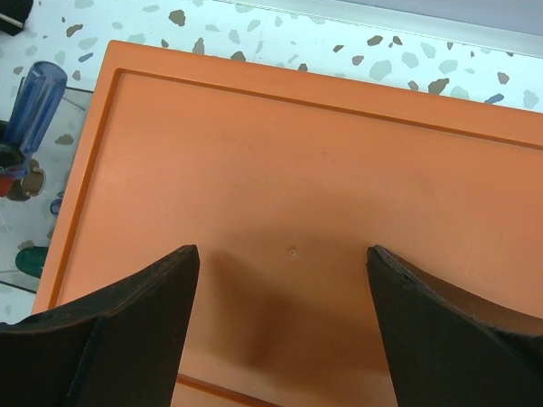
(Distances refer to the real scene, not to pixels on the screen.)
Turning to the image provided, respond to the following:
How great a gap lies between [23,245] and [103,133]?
0.239m

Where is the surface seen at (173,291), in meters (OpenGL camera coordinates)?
(-0.031, -0.029, -0.115)

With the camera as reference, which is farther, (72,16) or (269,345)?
(72,16)

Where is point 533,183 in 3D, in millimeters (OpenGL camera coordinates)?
(108, 8, -141)

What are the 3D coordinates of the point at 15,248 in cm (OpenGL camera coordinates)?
(-24.5, -4.3, -34.5)

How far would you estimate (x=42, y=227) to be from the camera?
0.342 metres

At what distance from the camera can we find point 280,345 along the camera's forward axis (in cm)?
15.2

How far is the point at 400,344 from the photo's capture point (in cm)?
10.4

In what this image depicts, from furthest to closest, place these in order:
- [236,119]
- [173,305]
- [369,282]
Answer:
[236,119] > [369,282] > [173,305]

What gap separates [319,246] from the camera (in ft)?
0.504

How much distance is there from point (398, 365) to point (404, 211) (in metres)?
0.066

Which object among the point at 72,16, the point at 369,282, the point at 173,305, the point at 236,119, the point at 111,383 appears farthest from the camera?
the point at 72,16

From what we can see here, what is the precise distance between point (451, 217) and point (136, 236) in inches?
5.53

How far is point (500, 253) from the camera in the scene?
141 millimetres

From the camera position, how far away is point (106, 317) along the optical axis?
73 millimetres

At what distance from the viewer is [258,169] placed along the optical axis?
0.532 feet

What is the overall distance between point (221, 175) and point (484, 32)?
0.277 meters

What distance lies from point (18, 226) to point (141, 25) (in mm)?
227

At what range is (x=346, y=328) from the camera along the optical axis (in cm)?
14.8

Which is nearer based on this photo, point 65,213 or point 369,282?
point 369,282

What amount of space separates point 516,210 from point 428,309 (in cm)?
8.7

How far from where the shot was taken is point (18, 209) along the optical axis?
1.145ft

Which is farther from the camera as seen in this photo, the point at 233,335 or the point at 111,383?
the point at 233,335
